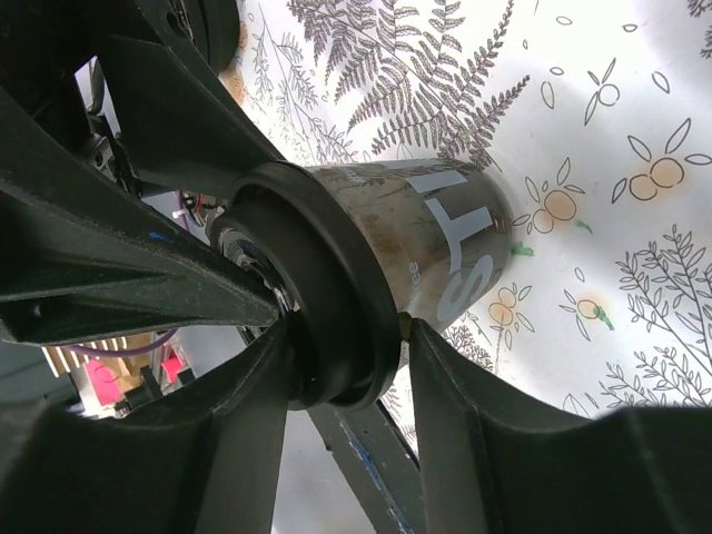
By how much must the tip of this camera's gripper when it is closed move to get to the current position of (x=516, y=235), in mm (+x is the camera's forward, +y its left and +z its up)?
(39, -70, 35)

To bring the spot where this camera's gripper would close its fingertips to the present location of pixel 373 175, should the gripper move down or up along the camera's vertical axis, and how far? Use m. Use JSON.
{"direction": "up", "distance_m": 0.052}

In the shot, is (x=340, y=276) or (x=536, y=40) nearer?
(x=340, y=276)

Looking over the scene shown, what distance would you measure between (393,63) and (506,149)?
0.072 metres

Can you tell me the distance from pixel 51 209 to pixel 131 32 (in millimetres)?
76

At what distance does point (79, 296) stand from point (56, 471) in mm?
119

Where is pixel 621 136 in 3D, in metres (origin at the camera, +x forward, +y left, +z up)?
(0.145, -0.089, 0.045)

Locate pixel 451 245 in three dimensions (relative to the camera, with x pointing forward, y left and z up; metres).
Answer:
(0.154, -0.033, 0.009)

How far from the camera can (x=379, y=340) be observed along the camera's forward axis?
0.125m

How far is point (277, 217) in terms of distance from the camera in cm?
12.9

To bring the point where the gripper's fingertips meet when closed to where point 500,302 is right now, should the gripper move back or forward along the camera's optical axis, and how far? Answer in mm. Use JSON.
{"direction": "forward", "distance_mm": 57}

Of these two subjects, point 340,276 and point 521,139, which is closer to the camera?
point 340,276

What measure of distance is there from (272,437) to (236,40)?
0.283 m

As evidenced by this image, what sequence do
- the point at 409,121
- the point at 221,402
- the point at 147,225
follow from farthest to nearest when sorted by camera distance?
the point at 409,121 → the point at 147,225 → the point at 221,402

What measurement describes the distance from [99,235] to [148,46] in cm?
7.1

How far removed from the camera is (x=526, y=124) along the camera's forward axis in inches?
6.61

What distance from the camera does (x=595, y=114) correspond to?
149 mm

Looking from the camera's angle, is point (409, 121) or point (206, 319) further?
point (409, 121)

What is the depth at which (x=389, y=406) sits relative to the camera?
0.309 meters

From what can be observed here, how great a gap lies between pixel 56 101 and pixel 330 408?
0.310 metres

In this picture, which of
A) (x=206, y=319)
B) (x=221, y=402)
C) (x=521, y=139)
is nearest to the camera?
(x=221, y=402)

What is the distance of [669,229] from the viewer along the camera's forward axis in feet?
0.470

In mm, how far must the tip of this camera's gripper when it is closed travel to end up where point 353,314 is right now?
26

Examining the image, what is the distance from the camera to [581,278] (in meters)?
0.172

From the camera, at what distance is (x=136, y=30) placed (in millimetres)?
141

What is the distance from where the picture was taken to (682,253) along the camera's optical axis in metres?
0.143

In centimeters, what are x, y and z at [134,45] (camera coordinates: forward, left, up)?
(14.3, 7.4, 7.5)
